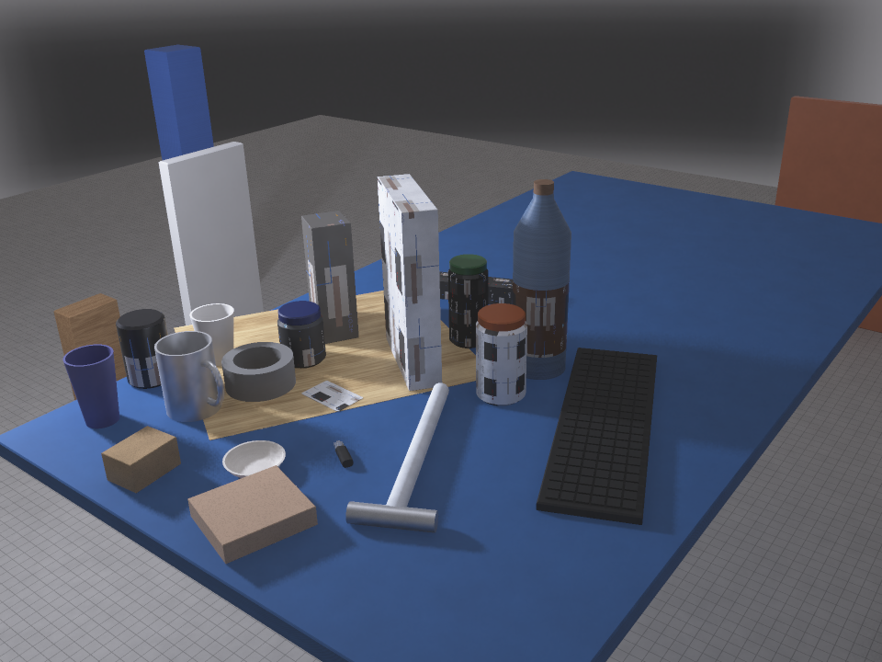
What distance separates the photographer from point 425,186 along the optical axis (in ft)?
18.25

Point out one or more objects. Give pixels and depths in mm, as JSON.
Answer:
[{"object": "mug", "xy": [189, 376], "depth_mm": 1273}, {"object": "can", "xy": [141, 346], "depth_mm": 1362}]

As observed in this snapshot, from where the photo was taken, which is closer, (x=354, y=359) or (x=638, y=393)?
(x=638, y=393)

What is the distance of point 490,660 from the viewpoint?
88.2cm

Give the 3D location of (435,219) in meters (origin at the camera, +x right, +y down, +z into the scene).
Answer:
(-0.007, -0.161, 1.260)

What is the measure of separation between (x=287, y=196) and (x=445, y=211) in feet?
3.42

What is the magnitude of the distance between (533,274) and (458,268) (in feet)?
0.53

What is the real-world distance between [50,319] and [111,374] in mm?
2878

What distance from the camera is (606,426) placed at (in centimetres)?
123.8

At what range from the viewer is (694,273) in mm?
1777

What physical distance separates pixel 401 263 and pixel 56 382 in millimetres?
2500

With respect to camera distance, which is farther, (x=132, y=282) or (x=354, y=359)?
(x=132, y=282)

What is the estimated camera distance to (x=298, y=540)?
1.06m

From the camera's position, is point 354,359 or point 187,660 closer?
point 354,359

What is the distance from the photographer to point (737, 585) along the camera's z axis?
227.9cm

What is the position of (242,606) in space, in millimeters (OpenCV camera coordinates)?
(-224, 310, 986)

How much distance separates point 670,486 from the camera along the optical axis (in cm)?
113.5

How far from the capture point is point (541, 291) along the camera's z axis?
1.33 metres
